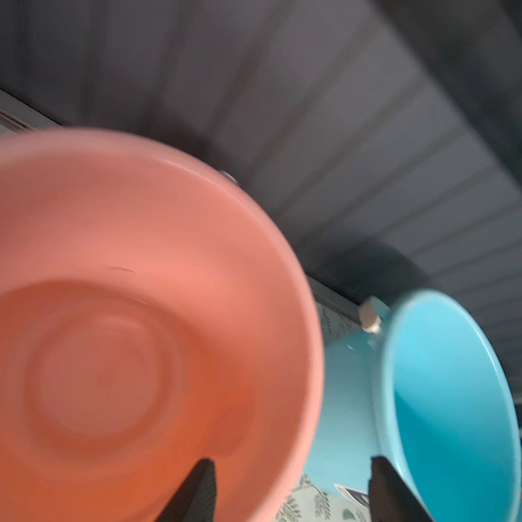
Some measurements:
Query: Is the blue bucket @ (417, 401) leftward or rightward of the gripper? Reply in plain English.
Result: Relative to my fingers, the blue bucket @ (417, 401) is on my right.
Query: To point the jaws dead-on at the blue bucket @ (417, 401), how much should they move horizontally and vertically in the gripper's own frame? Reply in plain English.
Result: To center the blue bucket @ (417, 401) on the tool axis, the gripper moves 156 mm right and 206 mm down.
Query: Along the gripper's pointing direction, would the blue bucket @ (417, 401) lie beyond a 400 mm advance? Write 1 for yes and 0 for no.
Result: 0
